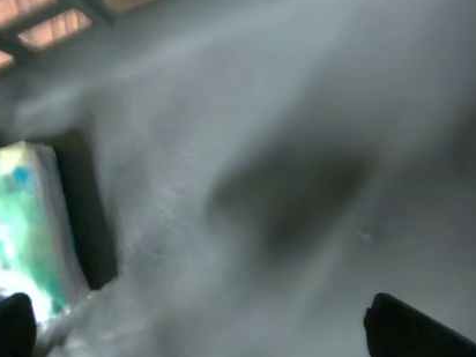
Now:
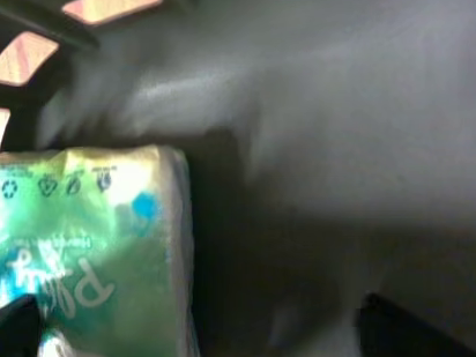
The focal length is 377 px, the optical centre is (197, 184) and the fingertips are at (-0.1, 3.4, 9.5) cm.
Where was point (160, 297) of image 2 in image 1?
[40, 227]
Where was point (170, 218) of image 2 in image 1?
[38, 181]
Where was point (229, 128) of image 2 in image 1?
[78, 127]
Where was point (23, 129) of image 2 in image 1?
out of view
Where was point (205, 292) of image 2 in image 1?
[83, 234]
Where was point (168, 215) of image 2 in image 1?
[36, 178]
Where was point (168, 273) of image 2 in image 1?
[42, 213]
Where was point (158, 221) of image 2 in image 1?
[30, 182]
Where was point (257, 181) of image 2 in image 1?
[99, 157]
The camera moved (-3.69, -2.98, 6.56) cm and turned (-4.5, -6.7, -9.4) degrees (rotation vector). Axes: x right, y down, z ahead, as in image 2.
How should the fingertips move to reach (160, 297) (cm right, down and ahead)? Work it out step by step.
In image 1: (40, 227)
Lens distortion: small
Corrected for the turn = (40, 227) rotated by (4.5, 6.7, 9.4) degrees = (88, 175)
Disparity in y = 175 - 297 = -122 px
Pixels from centre = 175 - 184 = -9 px
Depth = (focal length × move down - pixels from centre × move ahead) / disparity = (377 × (-2.98) - (-9) × 6.56) / (-122) = (-1123.46 - (-59.04)) / (-122) = -1064.42 / (-122) = 8.7 cm
Right of the camera = (x - centre x) × depth / focal length = (160 - 197) × 8.7 / 377 = -0.9 cm
Down from the camera = (y - centre y) × depth / focal length = (297 - 184) × 8.7 / 377 = 2.6 cm
Offset = (right, down, depth) - fingertips = (-0.9, 2.6, 8.7) - (-0.1, 3.4, 9.5) = (-0.8, -0.8, -0.8) cm
Would the fingertips close on that exact spot? maybe
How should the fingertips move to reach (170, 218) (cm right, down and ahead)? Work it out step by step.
In image 1: (38, 181)
Lens distortion: small
Corrected for the turn = (38, 181) rotated by (4.5, 6.7, 9.4) degrees = (92, 131)
Disparity in y = 131 - 218 = -87 px
Pixels from centre = 131 - 184 = -53 px
Depth = (focal length × move down - pixels from centre × move ahead) / disparity = (377 × (-2.98) - (-53) × 6.56) / (-87) = (-1123.46 - (-347.68)) / (-87) = -775.78 / (-87) = 8.9 cm
Right of the camera = (x - centre x) × depth / focal length = (170 - 197) × 8.9 / 377 = -0.6 cm
Down from the camera = (y - centre y) × depth / focal length = (218 - 184) × 8.9 / 377 = 0.8 cm
Offset = (right, down, depth) - fingertips = (-0.6, 0.8, 8.9) - (-0.1, 3.4, 9.5) = (-0.5, -2.6, -0.6) cm
Would the fingertips close on that exact spot? no
